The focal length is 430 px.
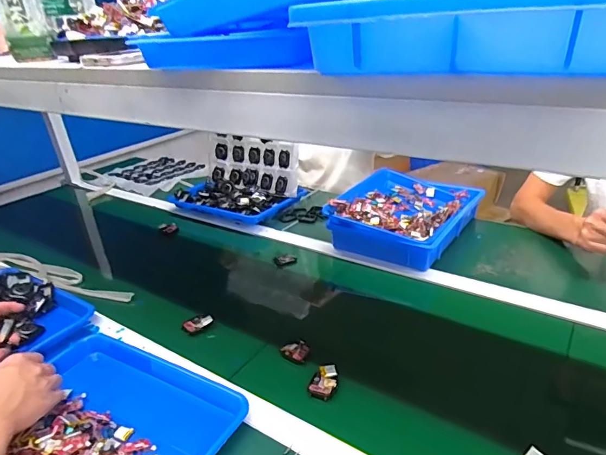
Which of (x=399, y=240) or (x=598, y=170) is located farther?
(x=399, y=240)

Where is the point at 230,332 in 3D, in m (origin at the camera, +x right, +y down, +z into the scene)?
(-0.120, 0.177, 0.694)

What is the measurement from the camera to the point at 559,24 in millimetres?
223

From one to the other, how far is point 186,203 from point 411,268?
0.628 meters

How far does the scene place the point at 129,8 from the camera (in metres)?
0.628

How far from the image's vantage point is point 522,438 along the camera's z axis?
999mm

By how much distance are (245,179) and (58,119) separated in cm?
60.3

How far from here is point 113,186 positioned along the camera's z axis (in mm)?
1337

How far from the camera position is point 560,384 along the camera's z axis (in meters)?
0.964

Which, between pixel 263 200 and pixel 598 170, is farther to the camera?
pixel 263 200

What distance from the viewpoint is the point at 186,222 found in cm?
124.8

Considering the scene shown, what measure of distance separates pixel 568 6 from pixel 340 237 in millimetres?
690

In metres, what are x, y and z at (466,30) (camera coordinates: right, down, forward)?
(0.092, -0.109, 0.248)

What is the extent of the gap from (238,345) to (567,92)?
0.553 meters

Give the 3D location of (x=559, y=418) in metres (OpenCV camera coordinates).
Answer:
(0.592, 0.443, 0.940)

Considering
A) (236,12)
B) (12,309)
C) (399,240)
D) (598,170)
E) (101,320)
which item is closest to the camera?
(598,170)

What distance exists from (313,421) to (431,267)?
418 mm

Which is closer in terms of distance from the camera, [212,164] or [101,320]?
[101,320]

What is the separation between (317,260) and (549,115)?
0.974 meters

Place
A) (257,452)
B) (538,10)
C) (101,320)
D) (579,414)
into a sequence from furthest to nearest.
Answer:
(579,414) → (101,320) → (257,452) → (538,10)

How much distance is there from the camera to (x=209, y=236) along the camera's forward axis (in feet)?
4.375

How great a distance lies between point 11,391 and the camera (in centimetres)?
47.1

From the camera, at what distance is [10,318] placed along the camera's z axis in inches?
24.27
